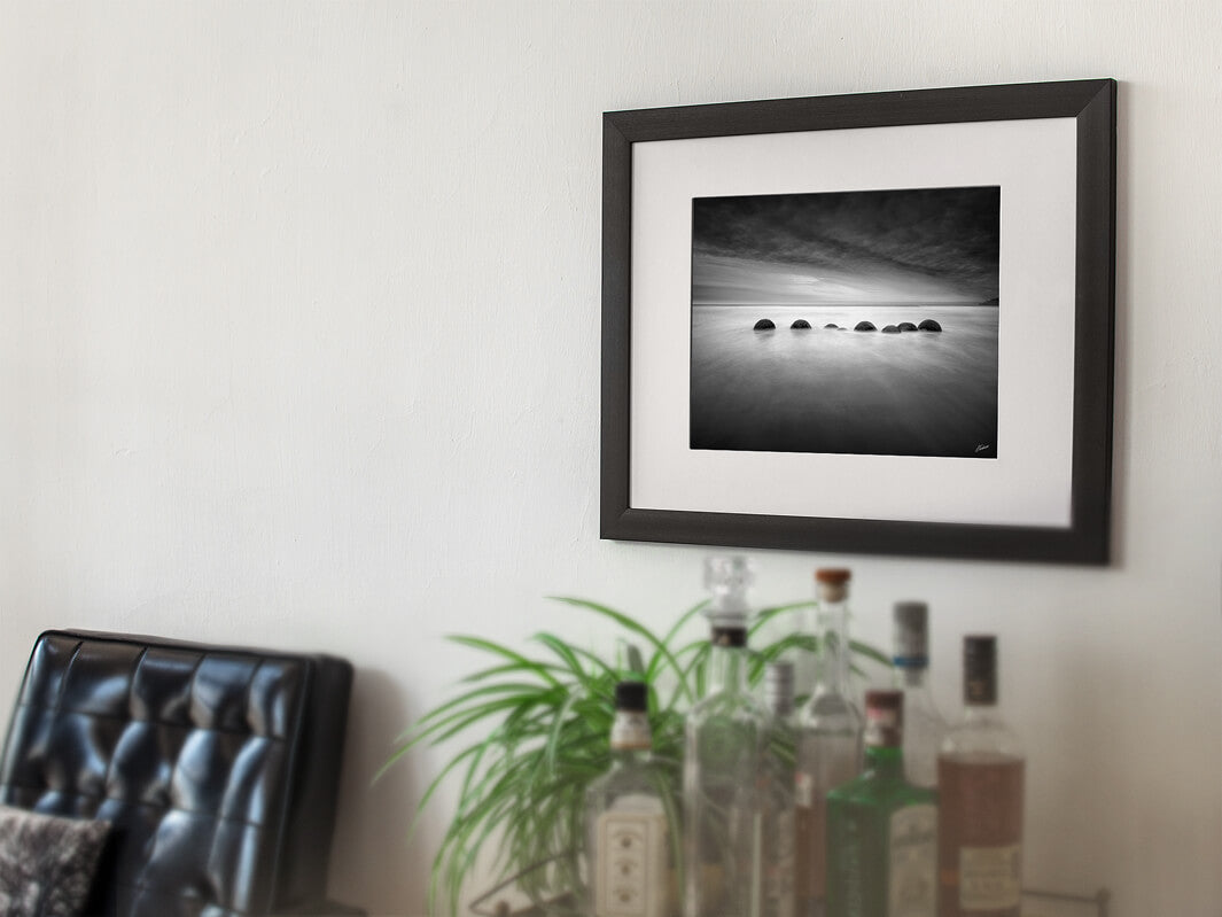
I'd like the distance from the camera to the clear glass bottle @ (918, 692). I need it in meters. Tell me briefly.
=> The depth of the clear glass bottle @ (918, 692) is 1.67m.
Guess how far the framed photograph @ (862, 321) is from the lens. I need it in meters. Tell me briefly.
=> In camera coordinates, the framed photograph @ (862, 321) has a depth of 1.86m.
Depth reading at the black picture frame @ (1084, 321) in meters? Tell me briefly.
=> The estimated depth of the black picture frame @ (1084, 321) from the camera is 1.78m.
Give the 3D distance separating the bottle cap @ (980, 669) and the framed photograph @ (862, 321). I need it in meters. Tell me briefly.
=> The straight-line distance between the bottle cap @ (980, 669) and the framed photograph @ (862, 321) is 0.40m.
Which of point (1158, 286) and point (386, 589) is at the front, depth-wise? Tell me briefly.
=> Of point (1158, 286) and point (386, 589), the lower depth value goes to point (1158, 286).
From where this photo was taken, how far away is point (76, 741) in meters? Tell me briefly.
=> Seen from the camera, point (76, 741) lies at a depth of 2.07m.
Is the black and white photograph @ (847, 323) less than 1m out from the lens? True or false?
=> false
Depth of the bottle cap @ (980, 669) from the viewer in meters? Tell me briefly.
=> The camera is separated from the bottle cap @ (980, 669) by 1.64m.
